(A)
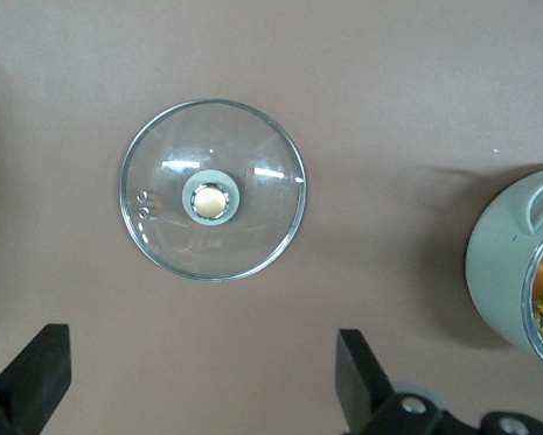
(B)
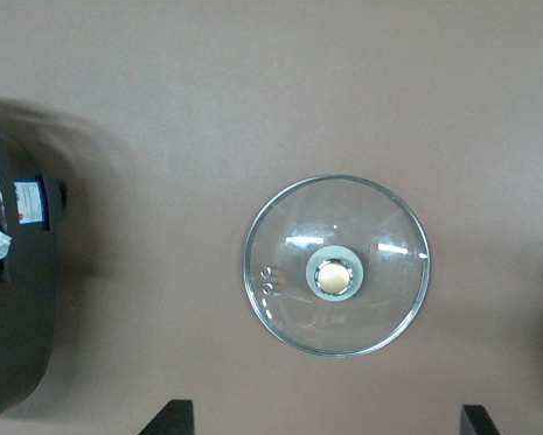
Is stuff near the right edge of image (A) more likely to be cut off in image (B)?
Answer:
Yes.
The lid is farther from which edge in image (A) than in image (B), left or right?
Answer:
Right.
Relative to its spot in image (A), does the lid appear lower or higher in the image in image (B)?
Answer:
Lower.
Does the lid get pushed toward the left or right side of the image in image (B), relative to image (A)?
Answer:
Right.
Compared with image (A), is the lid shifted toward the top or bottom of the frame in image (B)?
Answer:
Bottom.
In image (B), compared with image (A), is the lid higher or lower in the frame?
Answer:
Lower.
